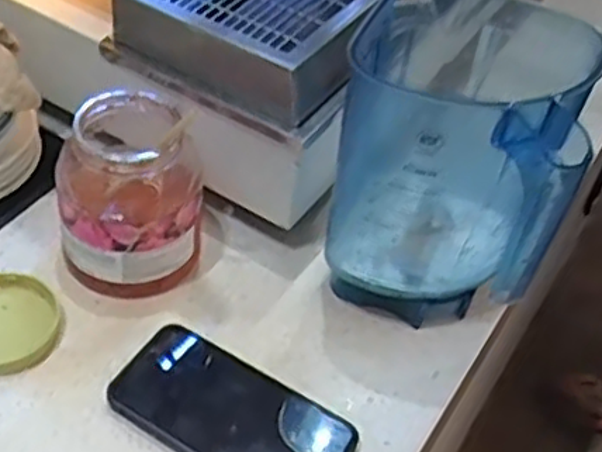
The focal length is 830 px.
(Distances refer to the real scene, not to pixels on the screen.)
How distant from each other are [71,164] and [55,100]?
173mm

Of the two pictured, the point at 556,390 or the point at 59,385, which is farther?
the point at 556,390

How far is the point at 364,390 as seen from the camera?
0.597 meters

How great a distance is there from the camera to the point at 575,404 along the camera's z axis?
4.890 feet

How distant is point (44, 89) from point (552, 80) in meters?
0.472

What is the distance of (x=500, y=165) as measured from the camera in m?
0.513

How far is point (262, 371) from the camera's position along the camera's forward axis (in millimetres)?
587

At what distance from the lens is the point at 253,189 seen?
638 mm

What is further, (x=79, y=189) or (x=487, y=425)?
(x=487, y=425)

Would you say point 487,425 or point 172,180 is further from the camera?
point 487,425

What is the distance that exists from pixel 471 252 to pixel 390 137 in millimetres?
125

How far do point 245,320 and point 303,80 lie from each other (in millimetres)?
199

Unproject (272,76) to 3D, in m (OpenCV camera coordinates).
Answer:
(-0.020, -0.105, 0.582)

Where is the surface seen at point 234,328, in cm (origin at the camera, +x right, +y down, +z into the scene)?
(-5.0, 7.6, 61.9)

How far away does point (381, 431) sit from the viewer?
1.890 ft

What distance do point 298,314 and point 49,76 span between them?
30.3 cm

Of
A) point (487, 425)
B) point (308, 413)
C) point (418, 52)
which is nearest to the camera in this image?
point (308, 413)

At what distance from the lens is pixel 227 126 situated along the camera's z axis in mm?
609

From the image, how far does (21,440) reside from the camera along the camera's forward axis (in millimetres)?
538

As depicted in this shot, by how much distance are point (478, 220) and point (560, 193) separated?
0.085 meters

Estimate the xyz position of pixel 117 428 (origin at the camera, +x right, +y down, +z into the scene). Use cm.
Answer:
(-12.1, 13.3, 54.8)

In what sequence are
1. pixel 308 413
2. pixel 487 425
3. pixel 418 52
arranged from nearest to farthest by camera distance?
pixel 308 413, pixel 418 52, pixel 487 425

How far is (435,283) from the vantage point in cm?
61.4
